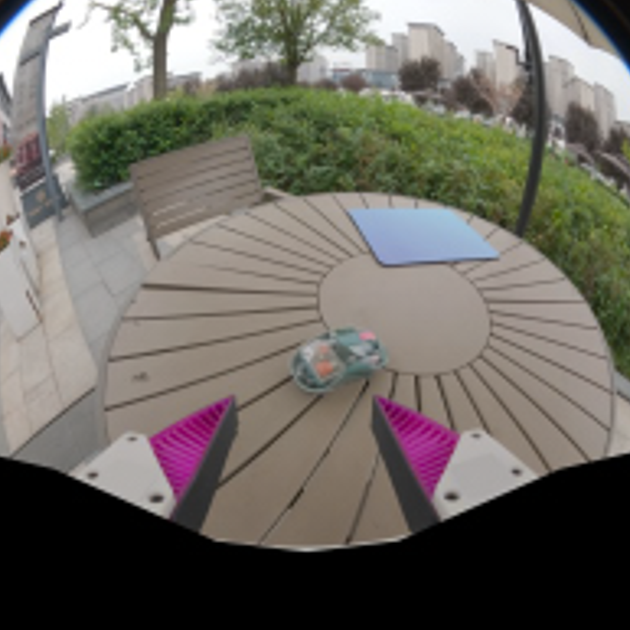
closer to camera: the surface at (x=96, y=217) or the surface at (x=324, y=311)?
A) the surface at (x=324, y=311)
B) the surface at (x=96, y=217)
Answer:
A
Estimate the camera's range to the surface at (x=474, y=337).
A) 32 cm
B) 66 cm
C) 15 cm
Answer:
A
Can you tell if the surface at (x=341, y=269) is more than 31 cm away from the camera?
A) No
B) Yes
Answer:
B
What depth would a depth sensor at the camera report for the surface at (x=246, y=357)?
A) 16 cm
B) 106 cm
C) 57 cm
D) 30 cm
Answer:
D
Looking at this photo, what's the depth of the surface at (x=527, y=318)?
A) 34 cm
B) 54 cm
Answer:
A
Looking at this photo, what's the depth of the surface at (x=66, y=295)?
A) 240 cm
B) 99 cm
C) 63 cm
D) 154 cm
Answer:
D
